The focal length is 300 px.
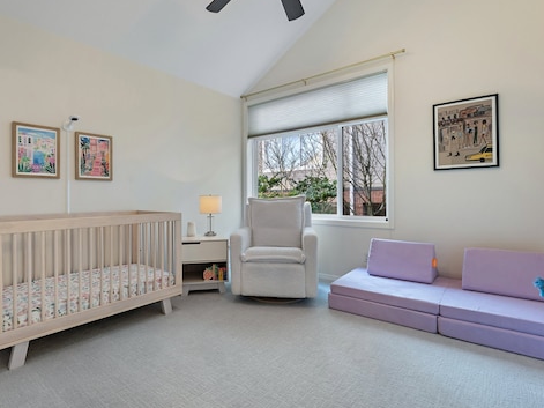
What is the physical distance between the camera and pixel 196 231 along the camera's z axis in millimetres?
3880

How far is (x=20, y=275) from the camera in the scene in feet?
7.43

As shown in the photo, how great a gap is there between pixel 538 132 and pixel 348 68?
72.0 inches

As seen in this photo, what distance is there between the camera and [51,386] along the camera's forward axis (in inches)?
63.1

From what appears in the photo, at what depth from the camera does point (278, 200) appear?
3542mm

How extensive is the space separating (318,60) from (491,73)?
69.1 inches

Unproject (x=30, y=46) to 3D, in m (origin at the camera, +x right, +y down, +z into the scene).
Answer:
(-2.04, -1.33, 2.32)

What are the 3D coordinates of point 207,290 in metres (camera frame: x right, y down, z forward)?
(-0.74, 0.96, 3.35)

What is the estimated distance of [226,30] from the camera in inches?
130

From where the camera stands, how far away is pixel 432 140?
3.17 m

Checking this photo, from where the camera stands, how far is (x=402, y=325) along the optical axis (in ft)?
8.52

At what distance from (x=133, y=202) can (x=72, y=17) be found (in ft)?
5.82

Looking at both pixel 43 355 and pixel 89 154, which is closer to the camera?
pixel 43 355

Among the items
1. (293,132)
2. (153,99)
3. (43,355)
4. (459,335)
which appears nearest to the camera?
(43,355)

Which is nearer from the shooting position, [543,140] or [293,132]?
[543,140]

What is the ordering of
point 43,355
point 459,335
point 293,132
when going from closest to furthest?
point 43,355
point 459,335
point 293,132

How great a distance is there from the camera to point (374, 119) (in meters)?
3.52

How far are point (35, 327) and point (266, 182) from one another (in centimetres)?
322

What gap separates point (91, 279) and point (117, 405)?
1059 mm

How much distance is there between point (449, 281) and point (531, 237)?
28.4 inches

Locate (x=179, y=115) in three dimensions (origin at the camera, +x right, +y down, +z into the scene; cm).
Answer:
(-115, -109, 359)

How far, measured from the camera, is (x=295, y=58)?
3.97m

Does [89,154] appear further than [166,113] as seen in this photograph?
No
